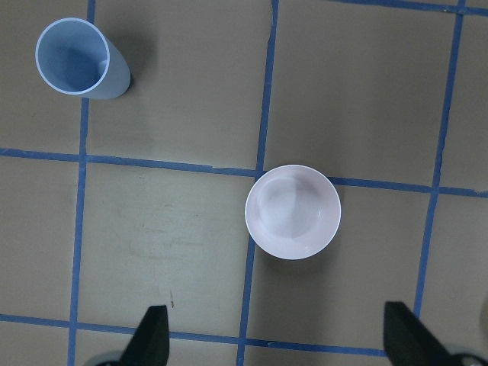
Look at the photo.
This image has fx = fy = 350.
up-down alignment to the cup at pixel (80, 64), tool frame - up 17.9 centimetres
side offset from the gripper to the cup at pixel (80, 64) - left 22.4 centimetres
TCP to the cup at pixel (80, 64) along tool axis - 30.9 centimetres
